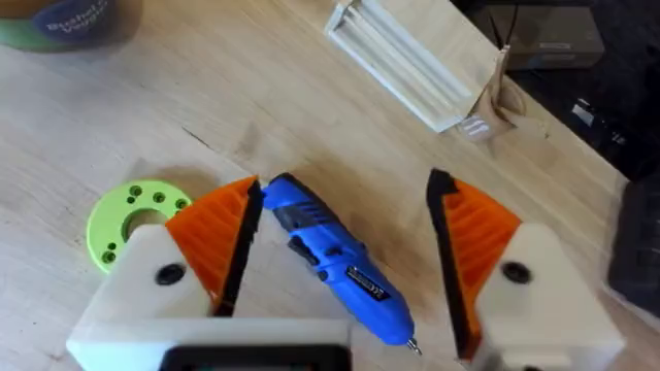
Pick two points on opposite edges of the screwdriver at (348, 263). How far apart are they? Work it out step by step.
True size ≈ 4.6 cm
Edges: (327, 284), (365, 248)
Size in pixels = √((365 − 327)² + (284 − 248)²) = 52 px
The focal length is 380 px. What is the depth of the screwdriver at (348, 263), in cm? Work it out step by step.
Distance = focal length × true size / size in pixels = 380 × 4.6 / 52 = 33.6 cm
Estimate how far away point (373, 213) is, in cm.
42.3
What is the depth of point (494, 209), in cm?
15.2
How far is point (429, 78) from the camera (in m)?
0.455
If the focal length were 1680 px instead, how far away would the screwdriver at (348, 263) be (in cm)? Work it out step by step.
Distance = focal length × true size / size in pixels = 1680 × 4.6 / 52 = 148.6 cm
